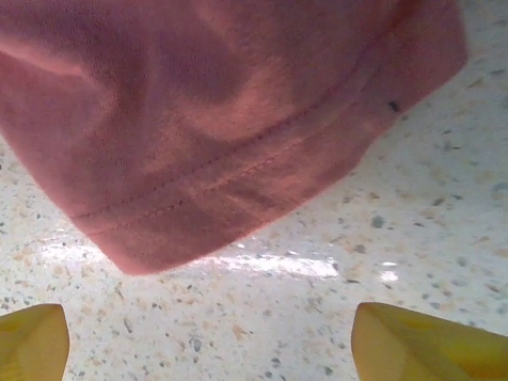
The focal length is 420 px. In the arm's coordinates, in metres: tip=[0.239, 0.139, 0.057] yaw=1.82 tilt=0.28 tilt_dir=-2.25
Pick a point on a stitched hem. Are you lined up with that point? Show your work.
Stitched hem: at (202, 188)
Spot straight below the gripper: (232, 244)
Gap right in the picture: about -0.005 m
Gap up in the picture: about 0.026 m
Picture right, in the arm's axes = (cos(yaw), sin(yaw)) = (cos(1.82), sin(1.82)) = (-0.247, 0.969)
Picture up, in the arm's axes = (-sin(yaw), cos(yaw)) = (-0.969, -0.247)
Move = gap right * picture right + gap up * picture up = -0.005 * (-0.247, 0.969) + 0.026 * (-0.969, -0.247) = (-0.024, -0.011) m
Target = tip + move = (0.239, 0.139) + (-0.024, -0.011) = (0.215, 0.128) m
Length of the move = sqrt((-0.024)^2 + (-0.011)^2) = 0.026 m
Lined up (within 0.02 m)? 0.026 >= 0.02, so no
